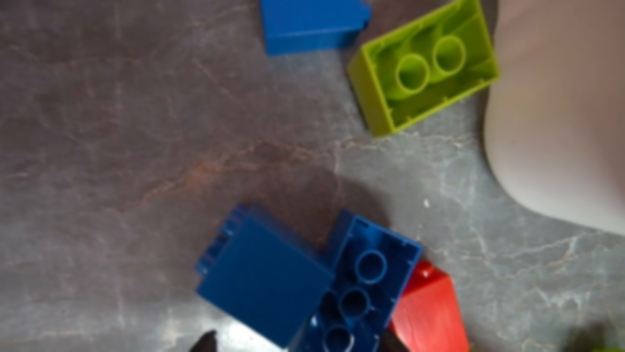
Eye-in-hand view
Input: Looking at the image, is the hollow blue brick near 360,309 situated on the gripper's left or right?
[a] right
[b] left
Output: a
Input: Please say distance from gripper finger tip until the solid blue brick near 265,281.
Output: 3cm.
